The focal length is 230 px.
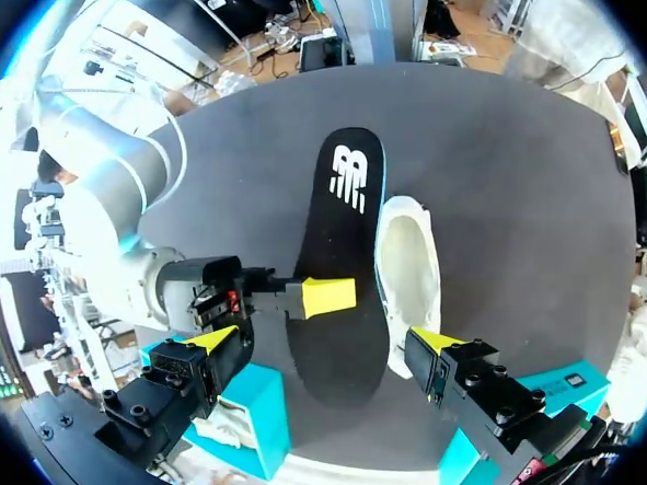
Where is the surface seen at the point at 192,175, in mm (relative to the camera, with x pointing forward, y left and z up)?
(494, 327, 166)

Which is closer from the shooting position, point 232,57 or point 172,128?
point 172,128

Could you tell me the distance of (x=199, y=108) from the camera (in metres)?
0.490

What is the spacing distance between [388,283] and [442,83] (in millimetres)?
392

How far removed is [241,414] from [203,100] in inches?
78.48

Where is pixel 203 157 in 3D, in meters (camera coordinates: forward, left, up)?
(0.482, 0.293, 0.208)

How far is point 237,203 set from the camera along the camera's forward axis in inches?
17.85

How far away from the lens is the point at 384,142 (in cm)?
36.7

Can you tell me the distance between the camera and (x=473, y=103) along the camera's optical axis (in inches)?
12.31

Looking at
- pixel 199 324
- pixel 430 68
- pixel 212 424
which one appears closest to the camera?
pixel 199 324

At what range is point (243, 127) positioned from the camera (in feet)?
1.467

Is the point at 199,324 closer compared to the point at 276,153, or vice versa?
the point at 199,324

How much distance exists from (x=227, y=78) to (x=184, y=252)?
1243mm

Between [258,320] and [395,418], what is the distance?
365mm

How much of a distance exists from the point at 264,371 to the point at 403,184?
461 mm

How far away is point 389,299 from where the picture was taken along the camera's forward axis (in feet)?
0.895

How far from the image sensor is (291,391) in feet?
1.423

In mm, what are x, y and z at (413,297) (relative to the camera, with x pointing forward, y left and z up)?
(281, -117, -71)

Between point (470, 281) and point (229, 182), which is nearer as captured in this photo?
point (470, 281)

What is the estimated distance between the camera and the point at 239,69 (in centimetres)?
133.7

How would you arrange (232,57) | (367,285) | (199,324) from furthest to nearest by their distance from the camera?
(232,57) > (367,285) > (199,324)

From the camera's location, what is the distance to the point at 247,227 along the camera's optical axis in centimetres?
44.7

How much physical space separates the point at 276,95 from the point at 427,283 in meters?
0.463
